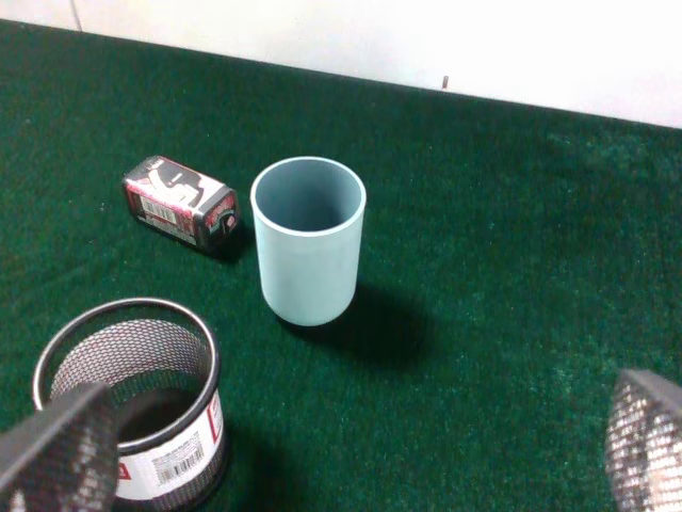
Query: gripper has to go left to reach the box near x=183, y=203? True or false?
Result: True
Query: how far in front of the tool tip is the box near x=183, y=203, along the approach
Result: 360 mm
